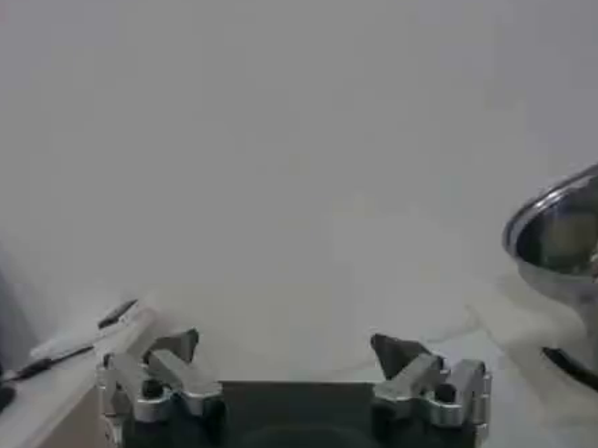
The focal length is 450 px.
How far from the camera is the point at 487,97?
605 mm

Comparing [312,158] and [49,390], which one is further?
[312,158]

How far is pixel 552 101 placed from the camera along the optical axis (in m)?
0.596

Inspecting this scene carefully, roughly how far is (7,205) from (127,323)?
29.9 centimetres

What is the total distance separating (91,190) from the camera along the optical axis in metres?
0.694

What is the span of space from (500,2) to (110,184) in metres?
0.602

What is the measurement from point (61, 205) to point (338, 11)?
520mm

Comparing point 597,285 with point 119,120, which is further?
point 119,120

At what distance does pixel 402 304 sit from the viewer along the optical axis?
67.7cm

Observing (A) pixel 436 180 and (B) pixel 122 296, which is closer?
(A) pixel 436 180

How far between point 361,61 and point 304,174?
0.172 meters

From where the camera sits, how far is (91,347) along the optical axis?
613mm

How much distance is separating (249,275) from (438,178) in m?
0.313

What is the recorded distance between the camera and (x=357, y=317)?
68.9 cm

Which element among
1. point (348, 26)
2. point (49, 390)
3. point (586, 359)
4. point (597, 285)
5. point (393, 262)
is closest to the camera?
point (597, 285)

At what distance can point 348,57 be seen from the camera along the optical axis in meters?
0.616

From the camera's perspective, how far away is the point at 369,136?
0.635 metres

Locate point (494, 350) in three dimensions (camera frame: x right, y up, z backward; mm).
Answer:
(256, -166, -602)

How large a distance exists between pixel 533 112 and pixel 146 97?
0.539 metres

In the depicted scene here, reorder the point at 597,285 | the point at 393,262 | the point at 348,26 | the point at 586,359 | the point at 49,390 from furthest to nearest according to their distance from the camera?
the point at 393,262 > the point at 348,26 > the point at 49,390 > the point at 586,359 > the point at 597,285

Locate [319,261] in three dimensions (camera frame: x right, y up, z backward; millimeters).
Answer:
(29, -56, -678)

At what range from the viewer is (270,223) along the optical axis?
0.675 metres

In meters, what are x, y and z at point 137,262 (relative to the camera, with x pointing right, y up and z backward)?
(-0.265, -0.063, -0.707)
